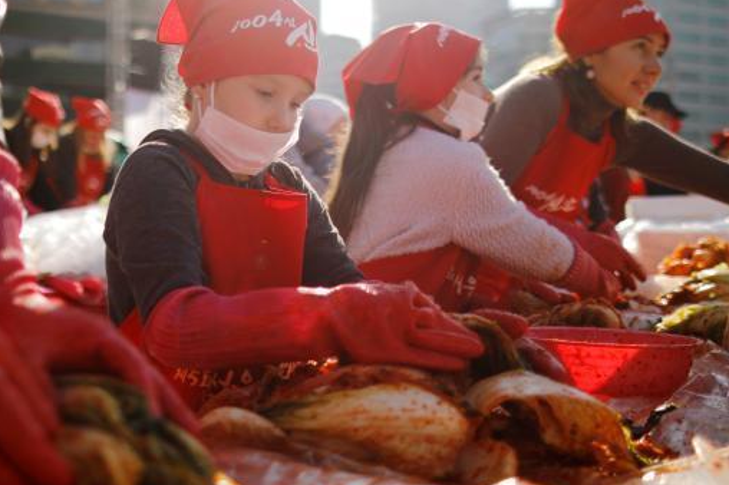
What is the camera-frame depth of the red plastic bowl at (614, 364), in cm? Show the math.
Edges: (528, 336), (700, 343)
Real size parallel to the image plane ≈ 36.7 cm
Size in pixels = √((700 − 528)² + (343 − 336)²) = 172 px
Focal length ≈ 750 px
Depth = focal length × real size / size in pixels = 750 × 36.7 / 172 = 160.0 cm
